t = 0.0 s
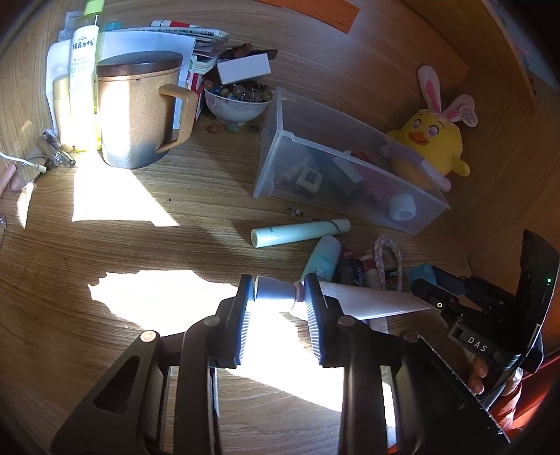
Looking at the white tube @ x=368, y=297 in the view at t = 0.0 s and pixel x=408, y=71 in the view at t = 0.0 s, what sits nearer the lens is the white tube @ x=368, y=297 in the view at t = 0.0 s.
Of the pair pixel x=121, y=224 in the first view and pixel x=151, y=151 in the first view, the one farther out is pixel x=151, y=151 in the first view.
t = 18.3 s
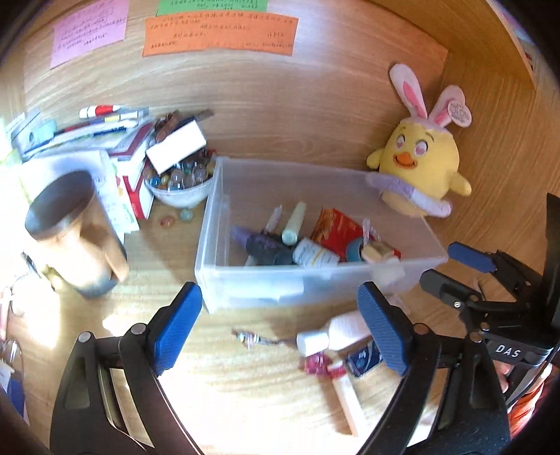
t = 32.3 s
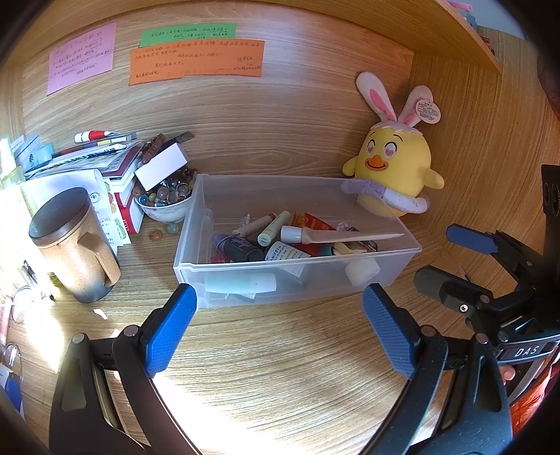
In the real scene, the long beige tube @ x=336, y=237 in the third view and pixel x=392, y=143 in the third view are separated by 8.0in, point to point.
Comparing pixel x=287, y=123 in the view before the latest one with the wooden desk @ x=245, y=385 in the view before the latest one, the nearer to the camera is the wooden desk @ x=245, y=385 in the view before the latest one.
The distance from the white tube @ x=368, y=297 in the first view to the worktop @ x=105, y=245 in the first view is 8.1in.
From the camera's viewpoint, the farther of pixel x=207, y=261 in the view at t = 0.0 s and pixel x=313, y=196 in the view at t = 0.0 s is pixel x=313, y=196 in the view at t = 0.0 s.
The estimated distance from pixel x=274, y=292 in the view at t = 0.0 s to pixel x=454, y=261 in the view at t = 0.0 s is 14.4in.
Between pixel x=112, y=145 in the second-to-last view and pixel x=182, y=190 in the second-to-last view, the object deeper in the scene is pixel x=182, y=190 in the second-to-last view.
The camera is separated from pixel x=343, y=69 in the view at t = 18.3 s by 10.3in.
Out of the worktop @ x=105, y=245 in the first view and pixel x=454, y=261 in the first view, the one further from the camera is pixel x=454, y=261 in the first view.
